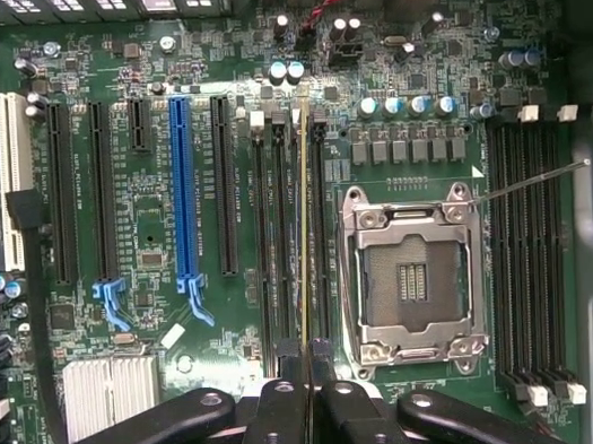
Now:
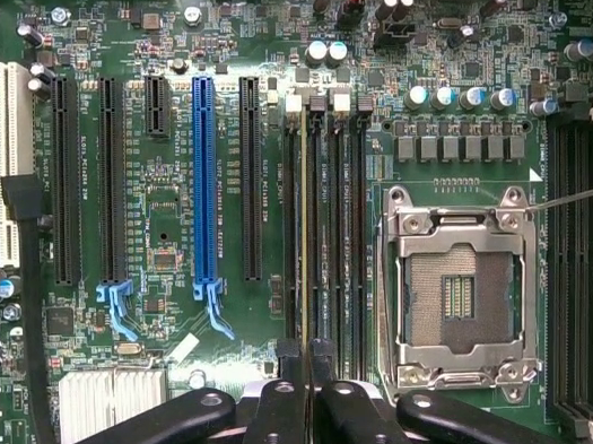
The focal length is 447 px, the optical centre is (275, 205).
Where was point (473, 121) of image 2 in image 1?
[420, 126]
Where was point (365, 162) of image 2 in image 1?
[324, 166]
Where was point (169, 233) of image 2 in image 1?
[155, 235]
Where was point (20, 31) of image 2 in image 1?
[17, 64]
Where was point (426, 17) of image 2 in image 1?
[374, 36]
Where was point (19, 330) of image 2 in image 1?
[26, 326]
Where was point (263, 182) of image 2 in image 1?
[236, 187]
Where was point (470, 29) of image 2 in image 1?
[411, 46]
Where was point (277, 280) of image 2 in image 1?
[251, 273]
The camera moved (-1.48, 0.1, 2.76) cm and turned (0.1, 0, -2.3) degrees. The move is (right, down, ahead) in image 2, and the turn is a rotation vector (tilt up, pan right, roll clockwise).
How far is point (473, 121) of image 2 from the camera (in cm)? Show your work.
Match in image 1: (420, 126)
Lens distortion: small
Without the rotation = (420, 126) rotated by (-0.1, 0, 2.3) degrees = (423, 133)
Shift in x = 423 − 473 = -50 px
Pixels from centre = 423 − 275 = 148 px
Depth = (focal length × move right − pixels from centre × move ahead) ÷ shift = (447 × (-1.48) − 148 × 2.76) ÷ (-50) = (-661.56 − 408.48) ÷ (-50) = -1070.04 ÷ (-50) = 21.4 cm
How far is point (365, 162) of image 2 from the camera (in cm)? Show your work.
Match in image 1: (324, 166)
Lens distortion: small
Without the rotation = (324, 166) rotated by (-0.1, 0, 2.3) degrees = (326, 169)
Shift in x = 326 − 365 = -39 px
Pixels from centre = 326 − 275 = 51 px
Depth = (focal length × move right − pixels from centre × move ahead) ÷ shift = (447 × (-1.48) − 51 × 2.76) ÷ (-39) = (-661.56 − 140.76) ÷ (-39) = -802.32 ÷ (-39) = 20.6 cm
